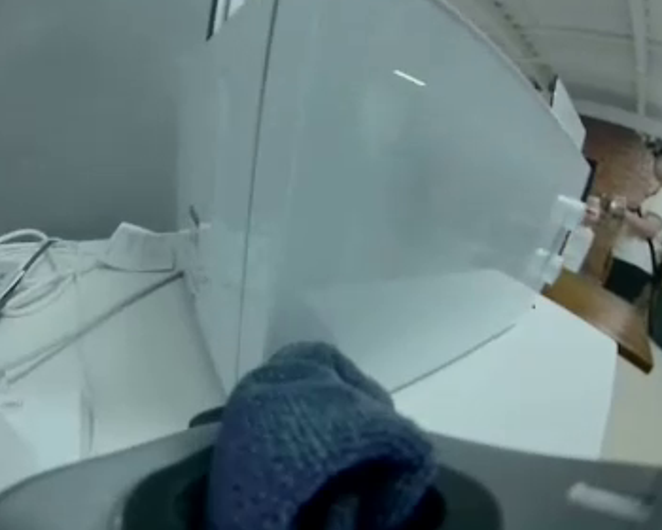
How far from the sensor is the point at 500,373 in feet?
0.985

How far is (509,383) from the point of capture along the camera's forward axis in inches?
11.32

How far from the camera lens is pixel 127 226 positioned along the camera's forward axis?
38.6 cm

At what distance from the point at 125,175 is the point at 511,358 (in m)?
0.648

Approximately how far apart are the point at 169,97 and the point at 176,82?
0.098 ft

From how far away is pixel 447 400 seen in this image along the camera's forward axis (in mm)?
250

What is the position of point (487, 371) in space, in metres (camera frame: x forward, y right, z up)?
(0.298, 0.180, -0.119)

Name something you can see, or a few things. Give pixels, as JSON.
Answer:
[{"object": "blue cloth", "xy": [309, 447]}]

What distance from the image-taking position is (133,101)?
14.08 inches

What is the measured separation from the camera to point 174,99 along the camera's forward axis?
1.330ft

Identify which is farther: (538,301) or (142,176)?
(538,301)

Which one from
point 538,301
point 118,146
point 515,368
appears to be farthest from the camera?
point 538,301

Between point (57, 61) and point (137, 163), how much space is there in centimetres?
20.9

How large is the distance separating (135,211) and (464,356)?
566 mm

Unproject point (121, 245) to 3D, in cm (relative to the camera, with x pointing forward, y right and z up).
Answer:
(35.4, -30.8, 3.2)

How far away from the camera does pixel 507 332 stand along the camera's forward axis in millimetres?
387

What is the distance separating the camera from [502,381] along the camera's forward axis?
0.945 ft

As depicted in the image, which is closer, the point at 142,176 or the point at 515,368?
the point at 515,368
